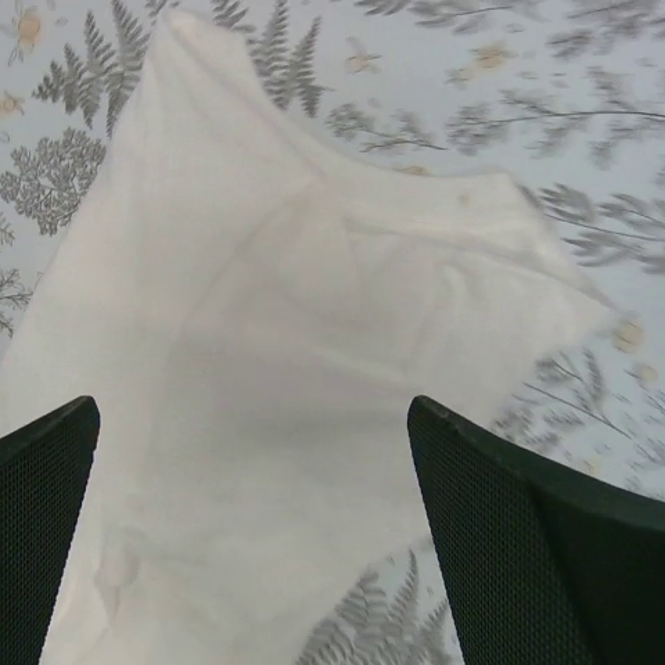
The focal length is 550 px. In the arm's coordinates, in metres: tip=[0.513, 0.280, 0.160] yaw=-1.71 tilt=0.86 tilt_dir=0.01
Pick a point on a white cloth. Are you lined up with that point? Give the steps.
White cloth: pixel (254, 291)
Where the gripper would land if lowered straight down: (302, 370)
Gap right in the picture ≈ -0.025 m
Gap up in the picture ≈ 0.041 m
Picture right, in the arm's axes = (cos(yaw), sin(yaw)) = (cos(-1.71), sin(-1.71)) = (-0.139, -0.990)
Picture up, in the arm's axes = (-sin(yaw), cos(yaw)) = (0.990, -0.139)
Move = gap right · picture right + gap up · picture up = -0.025 · (-0.139, -0.990) + 0.041 · (0.990, -0.139) = (0.044, 0.019) m
New position = tip + move = (0.513, 0.280) + (0.044, 0.019) = (0.557, 0.299) m
Length of the move = √(0.044² + 0.019²) = 0.048 m
Lined up (within 0.02 m)? 0.048 ≥ 0.02, so no
